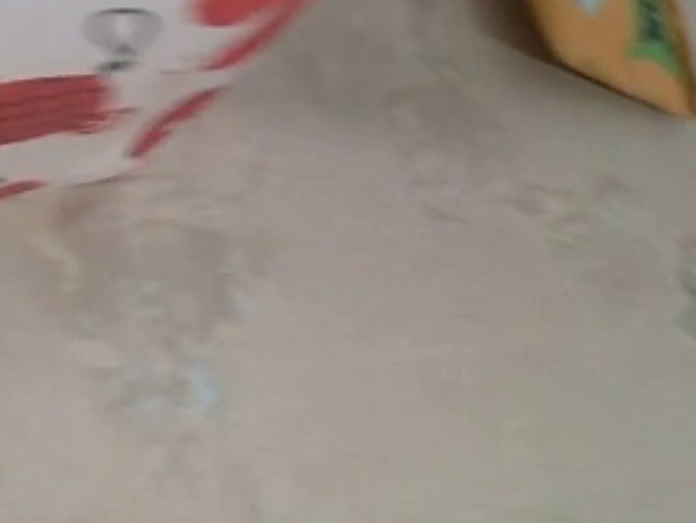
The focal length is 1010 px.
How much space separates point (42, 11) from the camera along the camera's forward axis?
0.163 metres

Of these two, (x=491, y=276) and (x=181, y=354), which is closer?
(x=181, y=354)

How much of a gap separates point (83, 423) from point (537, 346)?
24.5 cm

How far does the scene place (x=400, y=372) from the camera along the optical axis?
1.388ft

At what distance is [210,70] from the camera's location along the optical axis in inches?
8.89

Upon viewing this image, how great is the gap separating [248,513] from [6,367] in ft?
0.324

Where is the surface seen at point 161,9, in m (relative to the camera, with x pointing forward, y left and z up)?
(0.172, 0.032, 0.044)

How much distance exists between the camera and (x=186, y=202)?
0.382 metres

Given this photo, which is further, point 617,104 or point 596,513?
point 617,104

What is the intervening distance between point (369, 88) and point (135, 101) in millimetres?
274

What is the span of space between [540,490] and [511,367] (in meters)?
0.055

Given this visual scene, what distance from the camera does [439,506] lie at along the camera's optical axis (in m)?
0.408

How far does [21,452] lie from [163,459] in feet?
0.169

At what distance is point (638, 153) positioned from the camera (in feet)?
2.069

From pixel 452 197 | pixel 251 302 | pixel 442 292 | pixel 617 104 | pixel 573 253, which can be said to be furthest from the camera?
pixel 617 104

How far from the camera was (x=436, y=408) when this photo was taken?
429 mm

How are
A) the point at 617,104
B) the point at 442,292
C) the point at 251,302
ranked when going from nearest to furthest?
1. the point at 251,302
2. the point at 442,292
3. the point at 617,104

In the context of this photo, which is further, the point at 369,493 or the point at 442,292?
the point at 442,292

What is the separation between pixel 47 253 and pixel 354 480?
14.3cm

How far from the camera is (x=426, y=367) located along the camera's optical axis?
17.10 inches

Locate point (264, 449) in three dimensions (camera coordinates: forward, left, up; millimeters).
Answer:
(360, 30, -67)

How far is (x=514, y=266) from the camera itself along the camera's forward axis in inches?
19.84

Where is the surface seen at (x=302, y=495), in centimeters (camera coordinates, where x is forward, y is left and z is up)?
(36.4, 1.7, -8.4)
